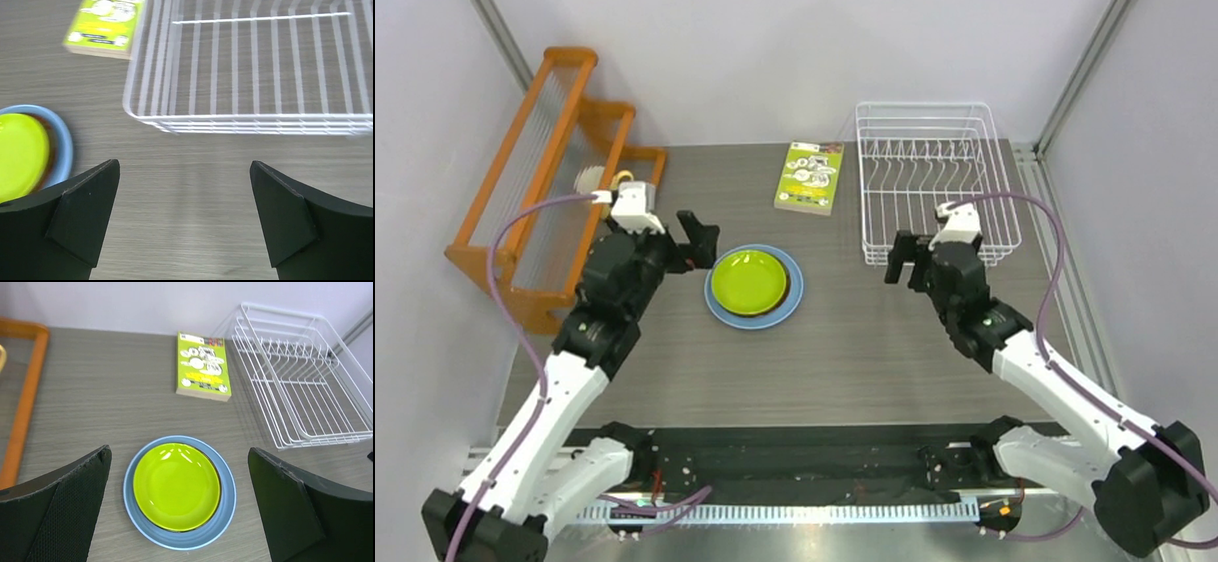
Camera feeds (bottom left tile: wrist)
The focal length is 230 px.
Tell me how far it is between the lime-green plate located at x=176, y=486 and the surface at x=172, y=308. 428 mm.
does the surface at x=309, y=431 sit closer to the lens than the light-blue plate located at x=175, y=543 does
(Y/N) N.
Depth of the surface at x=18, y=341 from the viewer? 470 mm.
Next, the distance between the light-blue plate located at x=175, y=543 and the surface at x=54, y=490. 316 mm.
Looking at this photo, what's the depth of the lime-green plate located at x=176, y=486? 401 mm.
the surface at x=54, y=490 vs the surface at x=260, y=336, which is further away The surface at x=260, y=336.
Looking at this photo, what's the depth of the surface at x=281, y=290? 594 mm.
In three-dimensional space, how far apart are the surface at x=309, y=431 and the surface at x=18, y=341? 705 mm.
